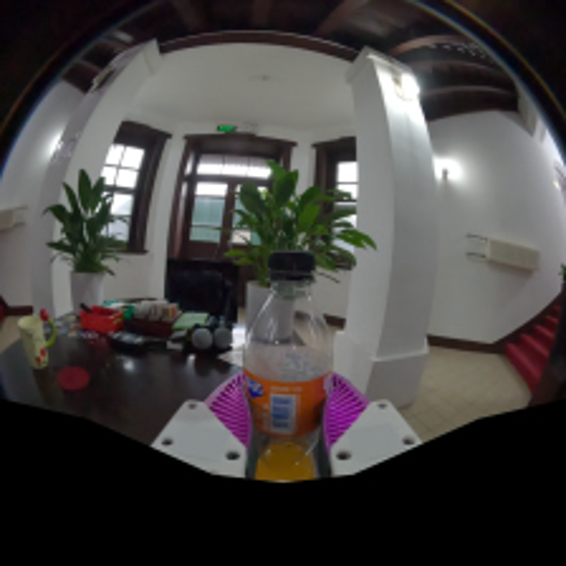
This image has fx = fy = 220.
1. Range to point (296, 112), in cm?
271.7 cm
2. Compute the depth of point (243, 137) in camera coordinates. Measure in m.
3.133 m
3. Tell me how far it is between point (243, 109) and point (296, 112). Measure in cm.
85.6 cm
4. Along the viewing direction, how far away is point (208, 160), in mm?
3453 mm
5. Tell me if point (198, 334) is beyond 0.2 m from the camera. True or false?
True
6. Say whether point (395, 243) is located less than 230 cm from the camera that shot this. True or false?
True
